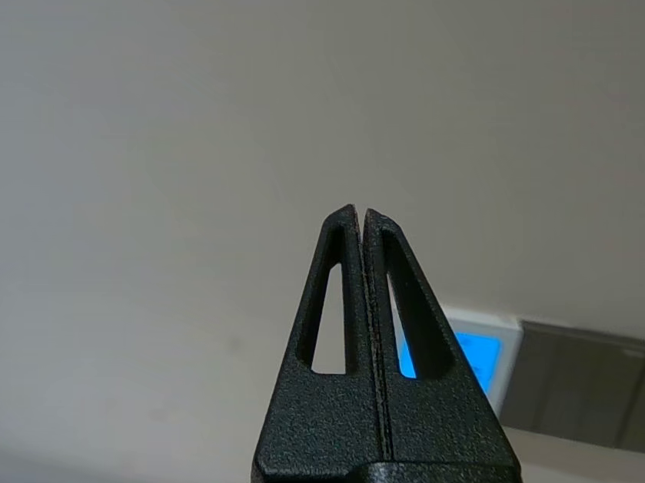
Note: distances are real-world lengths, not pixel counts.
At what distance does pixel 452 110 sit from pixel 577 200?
98mm

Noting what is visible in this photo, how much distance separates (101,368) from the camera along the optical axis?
431 mm

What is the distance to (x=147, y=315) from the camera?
0.402m

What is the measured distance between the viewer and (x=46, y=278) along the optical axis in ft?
1.328

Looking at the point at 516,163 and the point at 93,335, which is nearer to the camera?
the point at 516,163

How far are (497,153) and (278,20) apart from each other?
15.8cm

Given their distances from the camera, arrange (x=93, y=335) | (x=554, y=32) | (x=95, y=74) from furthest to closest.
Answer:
(x=93, y=335) → (x=95, y=74) → (x=554, y=32)

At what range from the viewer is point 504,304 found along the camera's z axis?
34.6cm

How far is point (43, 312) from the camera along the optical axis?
1.373 ft

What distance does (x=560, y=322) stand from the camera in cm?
34.4

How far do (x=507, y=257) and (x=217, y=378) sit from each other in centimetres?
24.8

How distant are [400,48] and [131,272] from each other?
0.845ft

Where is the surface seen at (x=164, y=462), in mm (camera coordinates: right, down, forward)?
(-147, 206, 462)

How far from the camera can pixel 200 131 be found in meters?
0.338

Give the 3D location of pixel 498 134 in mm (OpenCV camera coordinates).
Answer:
(108, -66, 308)

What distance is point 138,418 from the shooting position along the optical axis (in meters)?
0.446

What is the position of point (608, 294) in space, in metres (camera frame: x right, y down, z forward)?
(0.190, 0.035, 0.332)

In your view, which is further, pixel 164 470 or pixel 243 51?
pixel 164 470

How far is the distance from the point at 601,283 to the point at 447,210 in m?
0.113

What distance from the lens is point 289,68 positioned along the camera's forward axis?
0.314m

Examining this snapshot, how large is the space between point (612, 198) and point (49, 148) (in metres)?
0.385

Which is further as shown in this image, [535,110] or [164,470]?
[164,470]

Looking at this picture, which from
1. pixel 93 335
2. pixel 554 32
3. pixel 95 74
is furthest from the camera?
pixel 93 335
